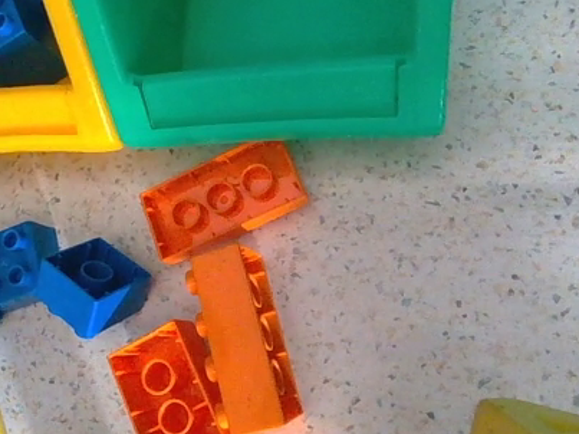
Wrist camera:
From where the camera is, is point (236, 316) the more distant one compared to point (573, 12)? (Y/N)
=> N
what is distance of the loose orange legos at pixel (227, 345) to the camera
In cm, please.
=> Around 19.1 centimeters
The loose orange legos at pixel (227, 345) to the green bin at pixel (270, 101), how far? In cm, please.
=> Around 8.6 centimeters
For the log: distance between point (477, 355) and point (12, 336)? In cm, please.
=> Around 19.6 centimeters
